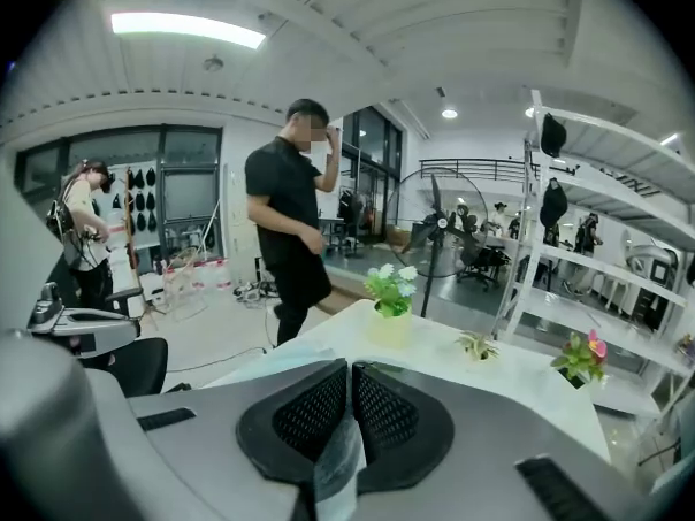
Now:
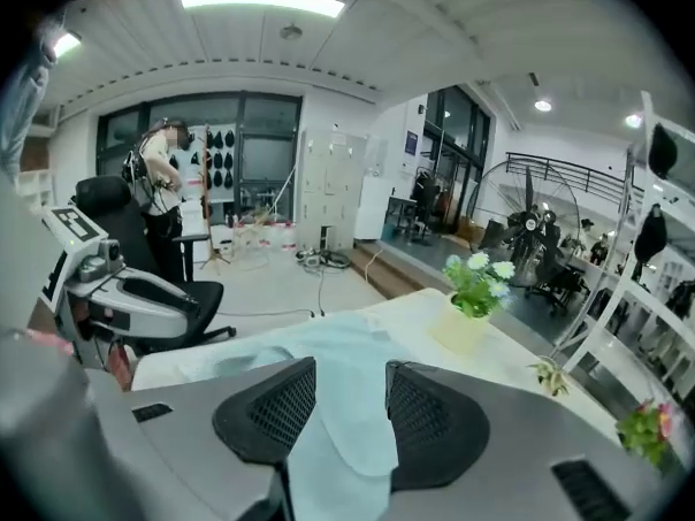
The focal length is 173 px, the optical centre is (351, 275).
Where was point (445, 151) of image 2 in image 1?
[363, 167]
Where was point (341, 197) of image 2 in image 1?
hidden
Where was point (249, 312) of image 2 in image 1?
[198, 363]
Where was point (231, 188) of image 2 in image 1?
[156, 230]
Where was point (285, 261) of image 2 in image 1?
[224, 301]
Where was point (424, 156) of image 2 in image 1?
[344, 176]
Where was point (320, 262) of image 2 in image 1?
[260, 295]
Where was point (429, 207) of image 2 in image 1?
[356, 222]
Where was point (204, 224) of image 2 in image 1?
[133, 275]
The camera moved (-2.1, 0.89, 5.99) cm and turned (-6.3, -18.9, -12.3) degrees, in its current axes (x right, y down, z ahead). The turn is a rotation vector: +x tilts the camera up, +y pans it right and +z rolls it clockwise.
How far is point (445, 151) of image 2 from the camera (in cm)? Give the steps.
Match in image 1: (363, 167)
Lens distortion: too large to triangulate
Estimated depth ≈ 364.9 cm
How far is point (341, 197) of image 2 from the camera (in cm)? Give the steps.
Match in image 1: hidden, so can't triangulate
Estimated depth ≈ 242.0 cm
